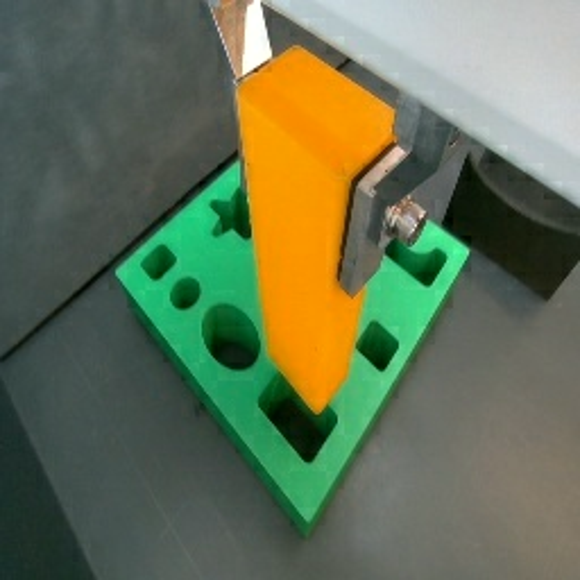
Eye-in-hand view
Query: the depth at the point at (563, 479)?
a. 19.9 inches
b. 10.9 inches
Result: b
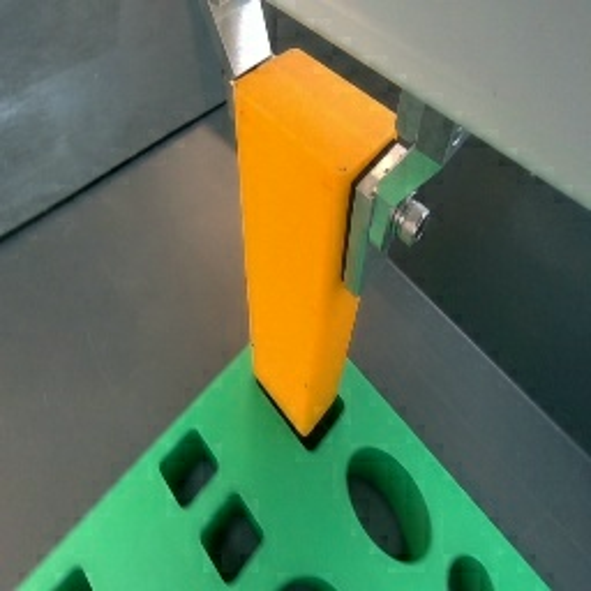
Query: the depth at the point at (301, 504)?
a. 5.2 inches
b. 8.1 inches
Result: b
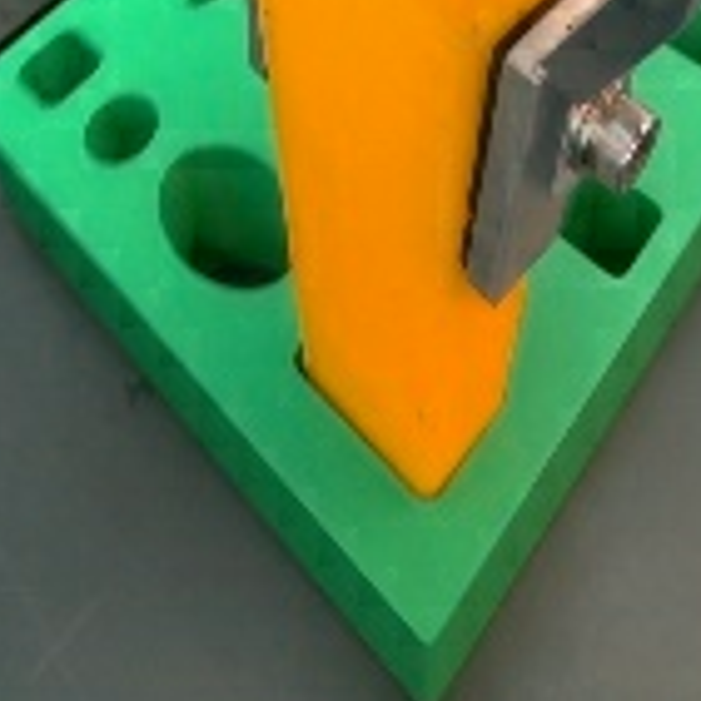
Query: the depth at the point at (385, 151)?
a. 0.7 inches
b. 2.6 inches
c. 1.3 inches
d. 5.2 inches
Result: d
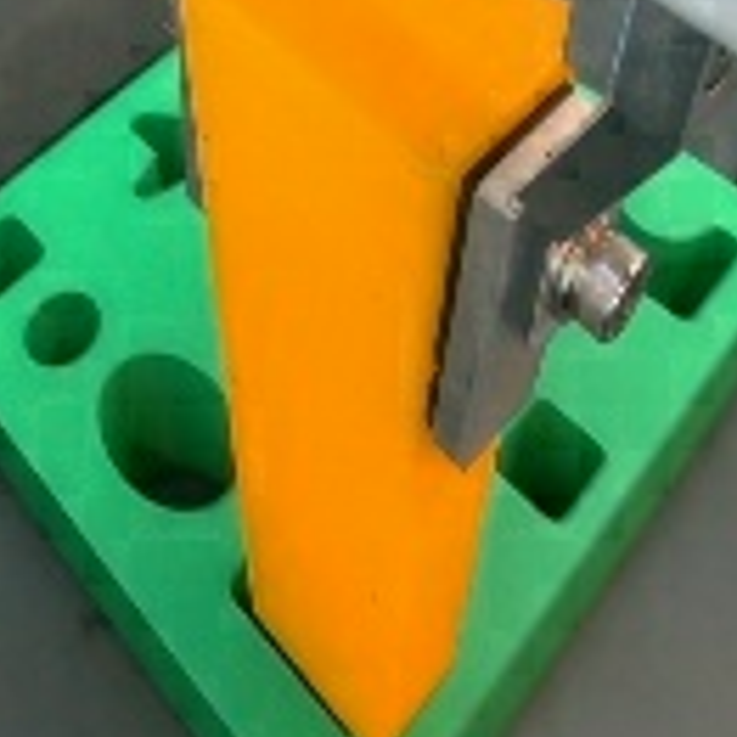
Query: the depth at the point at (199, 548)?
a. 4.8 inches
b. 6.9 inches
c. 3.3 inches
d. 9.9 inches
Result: d
